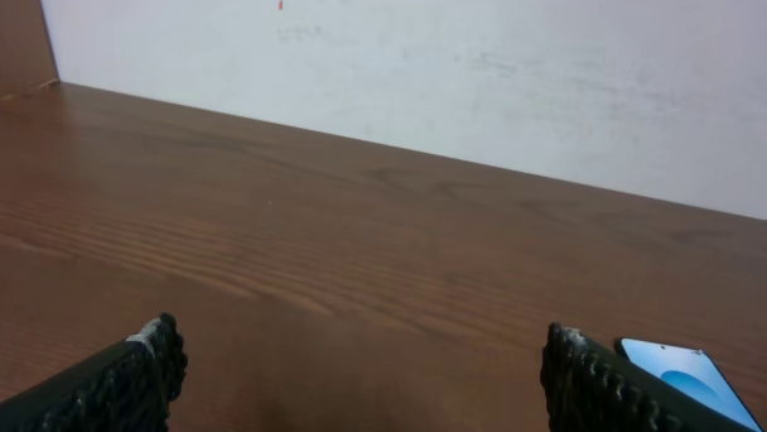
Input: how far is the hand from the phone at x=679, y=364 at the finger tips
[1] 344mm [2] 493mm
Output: 1
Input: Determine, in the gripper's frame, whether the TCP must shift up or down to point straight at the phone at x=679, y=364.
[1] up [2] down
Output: 2
